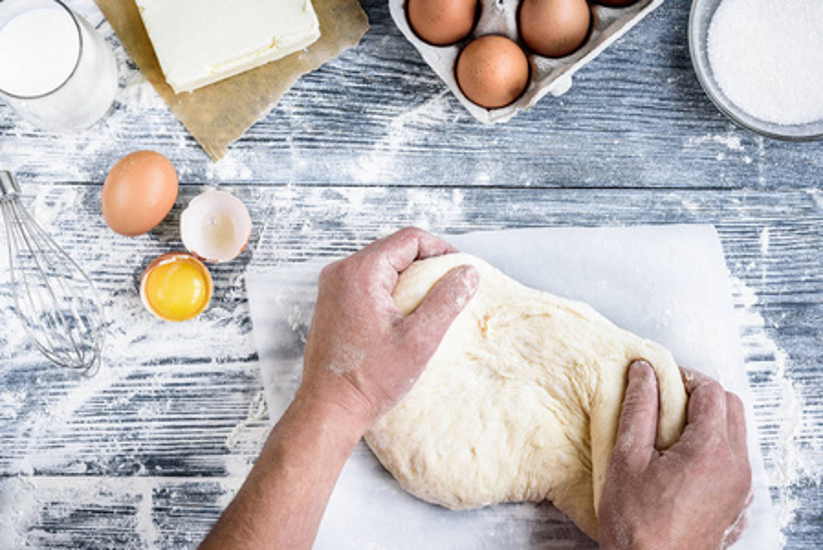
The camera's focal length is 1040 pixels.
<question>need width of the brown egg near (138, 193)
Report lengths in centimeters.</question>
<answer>About 4.3 centimeters</answer>
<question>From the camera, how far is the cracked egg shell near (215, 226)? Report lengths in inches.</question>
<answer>About 26.3 inches</answer>
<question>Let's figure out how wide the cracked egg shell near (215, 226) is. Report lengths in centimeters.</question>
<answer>About 4.5 centimeters</answer>
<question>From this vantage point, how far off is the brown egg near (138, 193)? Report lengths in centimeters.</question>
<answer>About 63.1 centimeters</answer>
